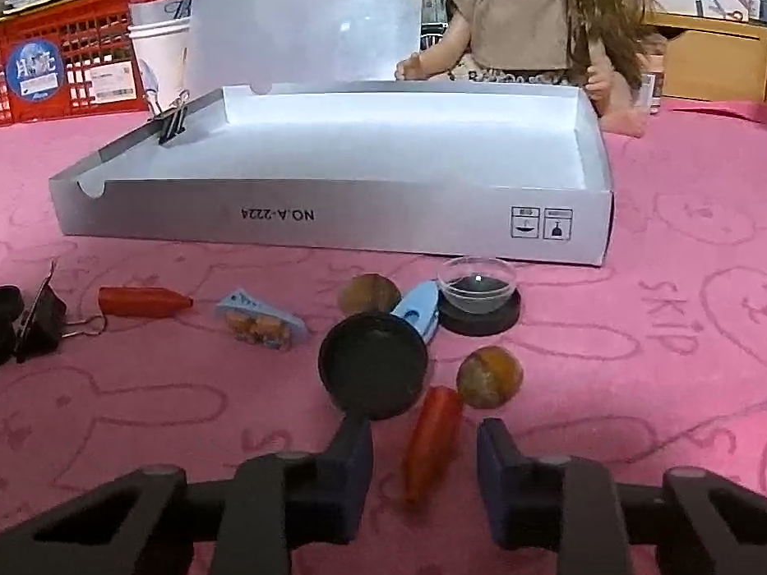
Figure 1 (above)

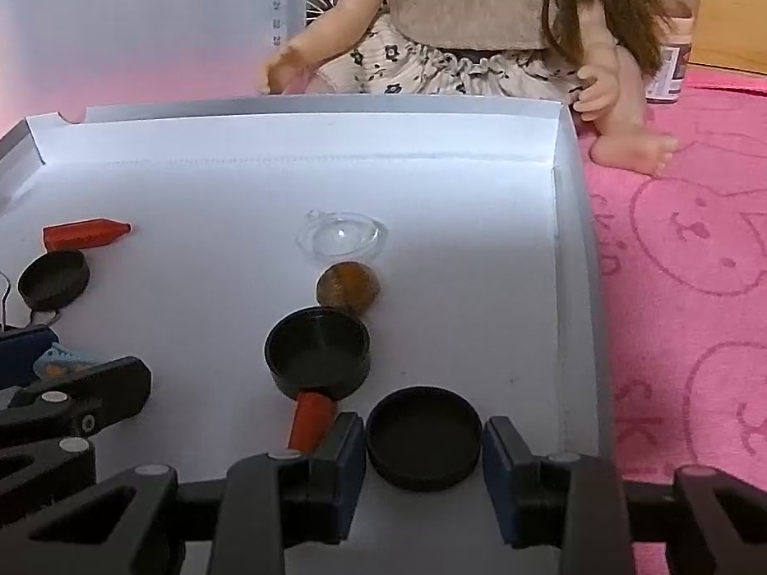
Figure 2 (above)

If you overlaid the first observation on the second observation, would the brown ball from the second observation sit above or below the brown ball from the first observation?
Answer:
Above.
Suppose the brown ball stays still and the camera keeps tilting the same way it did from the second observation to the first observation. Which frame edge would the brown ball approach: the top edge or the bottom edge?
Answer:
The bottom edge.
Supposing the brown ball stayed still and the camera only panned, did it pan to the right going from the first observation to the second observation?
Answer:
Yes.
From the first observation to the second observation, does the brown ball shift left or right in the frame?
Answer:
Left.
